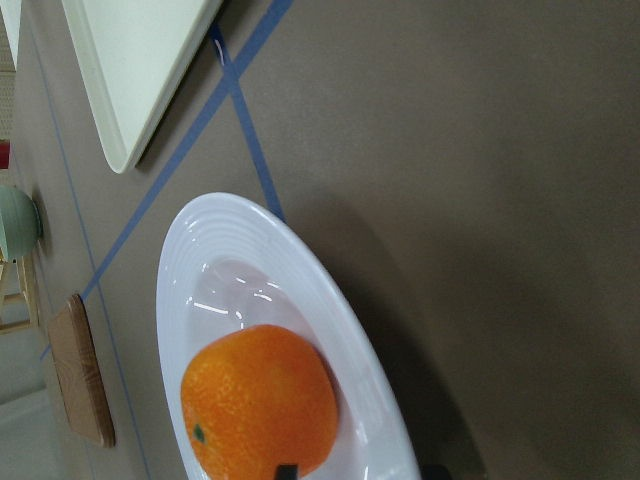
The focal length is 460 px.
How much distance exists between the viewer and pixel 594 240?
0.119 m

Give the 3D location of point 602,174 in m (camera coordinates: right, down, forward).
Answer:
(0.070, -0.016, 0.115)

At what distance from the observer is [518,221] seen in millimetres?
134

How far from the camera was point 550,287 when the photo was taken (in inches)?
5.12

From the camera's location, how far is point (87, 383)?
63.3 cm

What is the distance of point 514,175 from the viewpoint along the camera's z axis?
13.2 centimetres

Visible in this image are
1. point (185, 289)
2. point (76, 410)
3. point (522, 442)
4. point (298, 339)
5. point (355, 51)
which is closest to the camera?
point (522, 442)

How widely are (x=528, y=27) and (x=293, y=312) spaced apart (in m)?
0.140

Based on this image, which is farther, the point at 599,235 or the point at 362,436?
the point at 362,436

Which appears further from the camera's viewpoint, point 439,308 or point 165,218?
point 165,218

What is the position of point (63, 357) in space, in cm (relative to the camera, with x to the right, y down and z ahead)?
(-41.9, 19.4, 75.1)

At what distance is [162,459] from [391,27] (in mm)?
466

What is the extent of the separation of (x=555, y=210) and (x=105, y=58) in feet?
1.248

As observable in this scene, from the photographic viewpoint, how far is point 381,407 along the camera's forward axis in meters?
0.136

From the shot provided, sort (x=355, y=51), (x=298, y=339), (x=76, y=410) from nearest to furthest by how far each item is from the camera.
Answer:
1. (x=355, y=51)
2. (x=298, y=339)
3. (x=76, y=410)

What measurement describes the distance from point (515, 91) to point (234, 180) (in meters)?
0.164

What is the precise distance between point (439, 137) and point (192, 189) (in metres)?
0.193

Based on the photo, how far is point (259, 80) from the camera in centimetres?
22.2

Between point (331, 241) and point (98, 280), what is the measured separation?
0.437m

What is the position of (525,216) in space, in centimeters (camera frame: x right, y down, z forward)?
(5.8, -0.6, 13.2)

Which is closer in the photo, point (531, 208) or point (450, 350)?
point (531, 208)

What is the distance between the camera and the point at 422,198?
159 millimetres

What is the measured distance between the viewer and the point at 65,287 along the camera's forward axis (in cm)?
71.6
